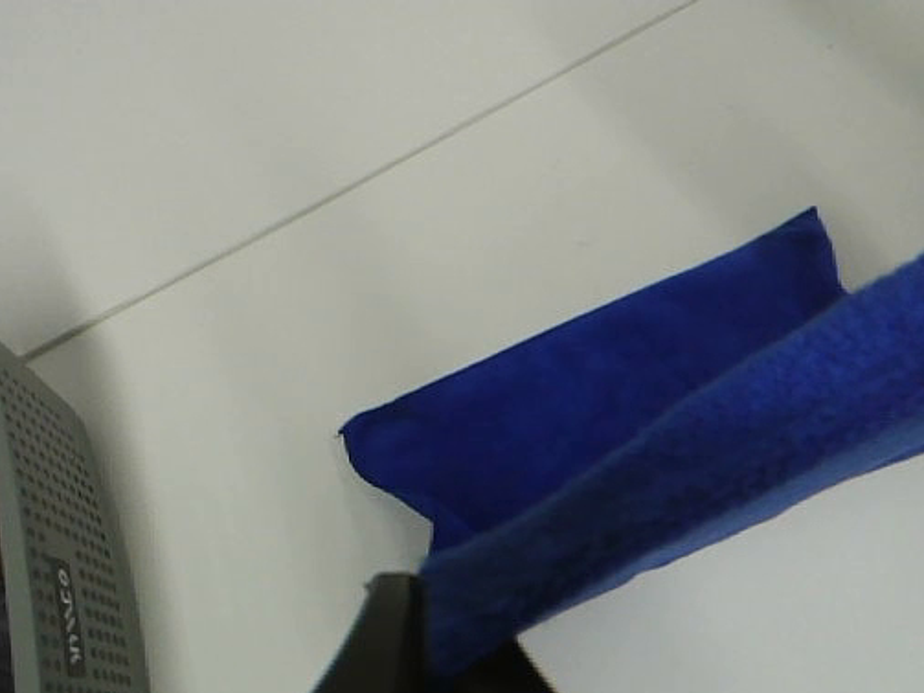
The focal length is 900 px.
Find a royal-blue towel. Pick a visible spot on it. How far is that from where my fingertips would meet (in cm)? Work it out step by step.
Where the fingertips would meet: at (420, 639), depth ~ 12.1 cm
Royal-blue towel: at (484, 442), depth ~ 55.2 cm
Ahead = object depth - fingertip depth = 55.2 - 12.1 = 43.1 cm
Right of the fingertips ~ 3.9 cm
Down from the fingertips ~ -0.7 cm
Straight-line distance = sqrt(ahead**2 + right**2 + down**2) = sqrt(43.1**2 + 3.9**2 + (-0.7)**2) = 43.3 cm
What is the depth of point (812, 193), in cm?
59.9
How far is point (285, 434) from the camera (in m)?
0.57
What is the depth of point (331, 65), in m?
0.68
